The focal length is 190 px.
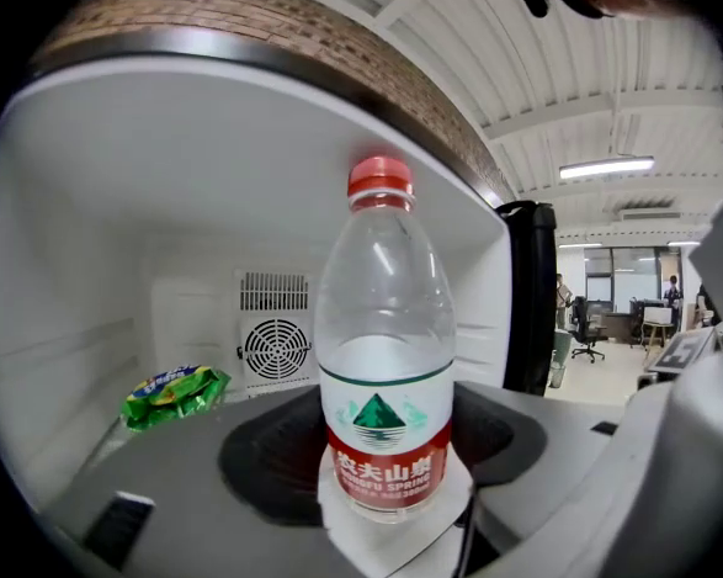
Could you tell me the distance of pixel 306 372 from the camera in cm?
25.0

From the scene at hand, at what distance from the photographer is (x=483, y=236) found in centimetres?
16.4

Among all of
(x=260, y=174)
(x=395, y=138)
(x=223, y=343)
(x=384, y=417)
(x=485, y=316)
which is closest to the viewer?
(x=384, y=417)

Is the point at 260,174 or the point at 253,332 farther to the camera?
the point at 253,332

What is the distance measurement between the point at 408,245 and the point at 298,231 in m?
0.158

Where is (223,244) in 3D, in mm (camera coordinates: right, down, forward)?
(-164, -52, 194)

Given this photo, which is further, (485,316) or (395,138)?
(485,316)

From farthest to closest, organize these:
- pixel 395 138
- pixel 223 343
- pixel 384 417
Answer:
pixel 223 343
pixel 395 138
pixel 384 417

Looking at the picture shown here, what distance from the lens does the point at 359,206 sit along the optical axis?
7.3 centimetres

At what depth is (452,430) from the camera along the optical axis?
6.5cm

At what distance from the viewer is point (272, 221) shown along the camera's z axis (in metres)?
0.163

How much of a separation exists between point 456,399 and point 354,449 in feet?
0.146

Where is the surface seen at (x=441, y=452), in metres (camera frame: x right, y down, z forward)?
(0.031, 0.068, 0.056)

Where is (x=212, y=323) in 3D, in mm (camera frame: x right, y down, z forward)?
(-181, 40, 194)

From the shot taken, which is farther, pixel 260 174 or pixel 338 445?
pixel 260 174

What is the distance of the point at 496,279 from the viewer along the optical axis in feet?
0.525

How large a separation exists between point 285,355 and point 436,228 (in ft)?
0.794

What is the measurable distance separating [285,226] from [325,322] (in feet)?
0.472

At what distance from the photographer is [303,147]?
77 mm

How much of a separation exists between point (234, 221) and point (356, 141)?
0.462 ft

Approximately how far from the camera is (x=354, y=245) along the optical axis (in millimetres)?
66

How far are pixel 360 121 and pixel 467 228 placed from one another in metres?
0.142

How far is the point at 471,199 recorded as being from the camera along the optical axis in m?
0.117
